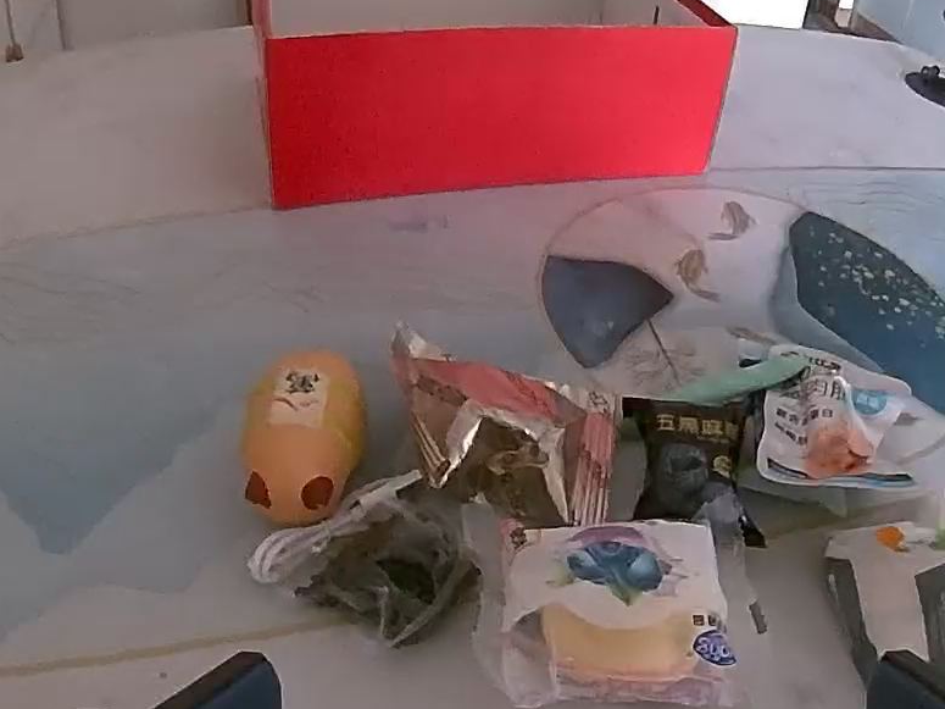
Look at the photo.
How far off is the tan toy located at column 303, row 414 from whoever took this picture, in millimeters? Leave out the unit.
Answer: 322
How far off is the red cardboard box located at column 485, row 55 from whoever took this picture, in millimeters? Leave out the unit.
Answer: 467
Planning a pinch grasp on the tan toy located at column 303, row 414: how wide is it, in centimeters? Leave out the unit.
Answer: 4.7
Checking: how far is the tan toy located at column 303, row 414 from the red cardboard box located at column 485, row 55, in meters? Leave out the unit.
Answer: 0.252
